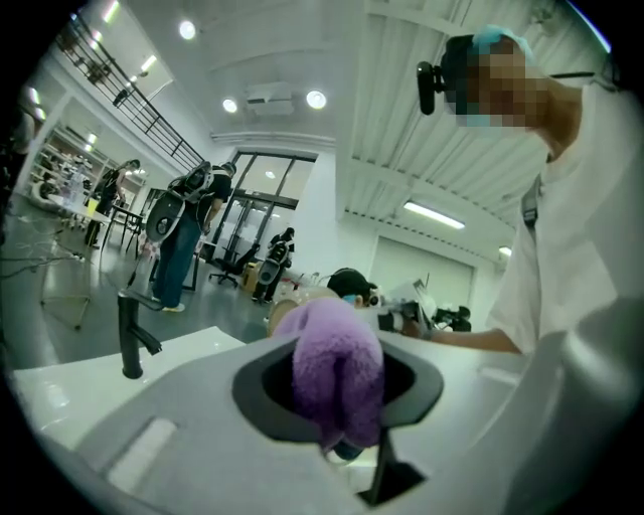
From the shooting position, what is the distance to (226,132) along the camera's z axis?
385.2cm

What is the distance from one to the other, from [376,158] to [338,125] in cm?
83.6

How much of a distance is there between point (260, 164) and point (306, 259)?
12.498 ft

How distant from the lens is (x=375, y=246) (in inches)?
151.56

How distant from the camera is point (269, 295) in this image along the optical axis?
266.4 cm

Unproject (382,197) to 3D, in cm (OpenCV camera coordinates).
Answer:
(104.8, -113.0, 283.3)

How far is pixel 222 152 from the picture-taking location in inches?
164.35

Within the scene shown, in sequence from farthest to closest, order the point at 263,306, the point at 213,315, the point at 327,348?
the point at 263,306
the point at 213,315
the point at 327,348

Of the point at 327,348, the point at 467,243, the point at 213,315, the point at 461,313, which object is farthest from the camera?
the point at 467,243

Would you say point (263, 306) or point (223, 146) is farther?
point (223, 146)

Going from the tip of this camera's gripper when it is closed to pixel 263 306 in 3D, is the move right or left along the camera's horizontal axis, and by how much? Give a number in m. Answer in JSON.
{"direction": "left", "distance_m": 1.186}

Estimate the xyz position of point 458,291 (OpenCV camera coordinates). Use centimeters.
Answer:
(389.9, 113.1, 374.5)

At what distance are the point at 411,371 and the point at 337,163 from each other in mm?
2385

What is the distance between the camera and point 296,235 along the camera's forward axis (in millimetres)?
3854

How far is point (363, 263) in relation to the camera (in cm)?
380.6

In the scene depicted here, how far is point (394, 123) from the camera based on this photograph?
1335mm

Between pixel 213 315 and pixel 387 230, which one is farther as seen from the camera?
pixel 387 230

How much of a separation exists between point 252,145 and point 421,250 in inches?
251.86

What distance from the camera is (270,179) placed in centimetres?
447.6

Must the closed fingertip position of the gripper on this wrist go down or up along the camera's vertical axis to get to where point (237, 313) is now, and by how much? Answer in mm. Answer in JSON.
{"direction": "down", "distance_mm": 748}

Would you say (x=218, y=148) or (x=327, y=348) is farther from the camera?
(x=218, y=148)

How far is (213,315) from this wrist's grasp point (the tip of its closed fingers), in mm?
2031

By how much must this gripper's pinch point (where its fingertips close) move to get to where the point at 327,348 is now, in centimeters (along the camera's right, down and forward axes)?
(-0.9, -1.1, -4.9)

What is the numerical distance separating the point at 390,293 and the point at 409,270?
4166 millimetres

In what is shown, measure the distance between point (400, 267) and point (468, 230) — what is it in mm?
1910

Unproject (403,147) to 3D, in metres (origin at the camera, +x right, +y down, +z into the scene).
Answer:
(0.938, -1.384, 1.610)

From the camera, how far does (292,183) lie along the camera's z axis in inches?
175.84
